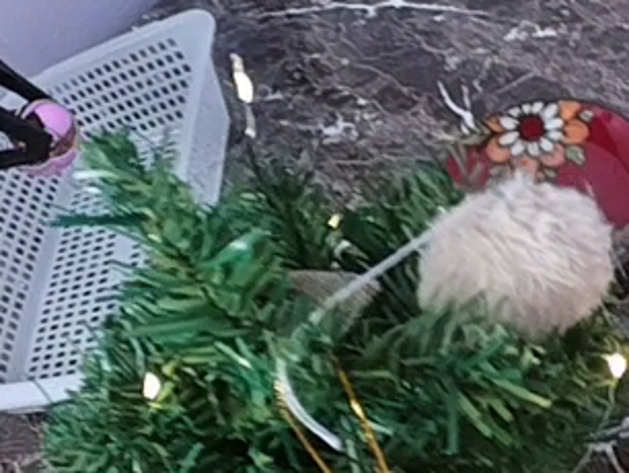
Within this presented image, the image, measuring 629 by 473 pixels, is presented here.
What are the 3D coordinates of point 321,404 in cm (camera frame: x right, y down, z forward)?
(0.1, 3.5, 14.7)

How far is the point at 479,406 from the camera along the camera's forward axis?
0.161m

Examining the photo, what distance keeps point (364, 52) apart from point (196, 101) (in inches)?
7.45

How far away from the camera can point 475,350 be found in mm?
162

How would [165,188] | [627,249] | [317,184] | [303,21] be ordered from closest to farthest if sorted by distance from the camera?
[165,188]
[627,249]
[317,184]
[303,21]

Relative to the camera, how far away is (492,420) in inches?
6.42

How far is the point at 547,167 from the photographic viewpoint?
464 mm

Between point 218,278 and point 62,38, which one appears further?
point 62,38

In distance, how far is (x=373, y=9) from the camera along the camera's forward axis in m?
0.655

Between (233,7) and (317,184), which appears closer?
(317,184)

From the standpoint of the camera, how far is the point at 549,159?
467 mm

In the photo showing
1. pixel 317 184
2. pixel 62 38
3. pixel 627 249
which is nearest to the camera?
pixel 627 249

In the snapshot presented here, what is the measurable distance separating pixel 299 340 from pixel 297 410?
0.015 metres

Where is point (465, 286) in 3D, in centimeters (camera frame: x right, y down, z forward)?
(4.0, 1.3, 18.4)

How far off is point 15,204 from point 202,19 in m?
0.250

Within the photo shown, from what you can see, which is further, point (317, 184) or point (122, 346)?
point (317, 184)

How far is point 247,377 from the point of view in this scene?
0.183 meters

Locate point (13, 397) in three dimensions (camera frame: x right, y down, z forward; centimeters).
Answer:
(-19.5, 10.4, 42.0)

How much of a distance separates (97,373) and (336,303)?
7.7 cm

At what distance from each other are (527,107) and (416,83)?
11.5 cm

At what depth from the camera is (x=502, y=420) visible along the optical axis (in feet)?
0.535

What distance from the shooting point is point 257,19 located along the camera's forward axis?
72.9 centimetres
